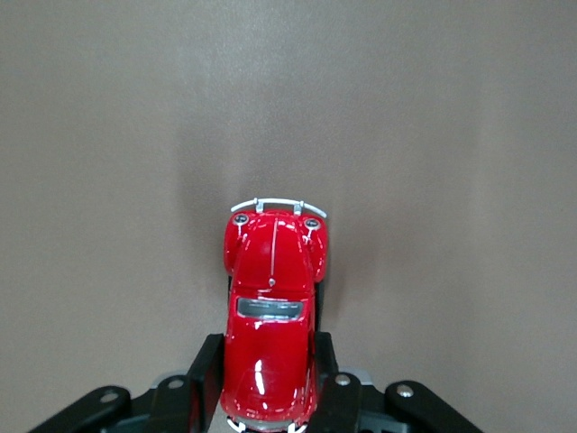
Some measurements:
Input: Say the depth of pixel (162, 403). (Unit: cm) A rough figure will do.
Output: 10
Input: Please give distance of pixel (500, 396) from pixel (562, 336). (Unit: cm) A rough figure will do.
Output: 4
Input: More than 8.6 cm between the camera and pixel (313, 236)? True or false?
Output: true
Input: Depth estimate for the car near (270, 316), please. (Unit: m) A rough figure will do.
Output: 0.13
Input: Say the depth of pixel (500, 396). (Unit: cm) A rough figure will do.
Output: 17
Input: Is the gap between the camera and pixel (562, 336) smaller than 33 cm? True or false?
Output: true
